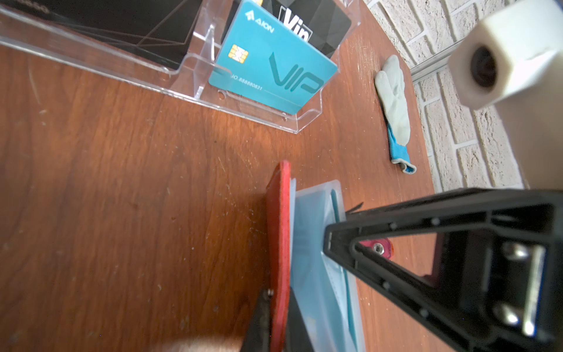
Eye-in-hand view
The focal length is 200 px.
The surface at (x=235, y=182) has a depth from the camera of 14.1 centimetres.
The vector from the surface at (x=117, y=322) to the surface at (x=112, y=337) has a length of 0.5 centimetres.
The camera's distance to the surface at (x=267, y=139) comes out to 16.8 centimetres.
Looking through the camera, the surface at (x=112, y=337) is about 8.6 centimetres away.
The camera sees the surface at (x=213, y=69) at a depth of 13.0 centimetres.
In camera coordinates, the surface at (x=419, y=61) has a depth of 59.3 centimetres.
The camera depth at the surface at (x=117, y=322) is 8.8 centimetres.
The camera is separated from the surface at (x=124, y=207) by 9.7 centimetres.
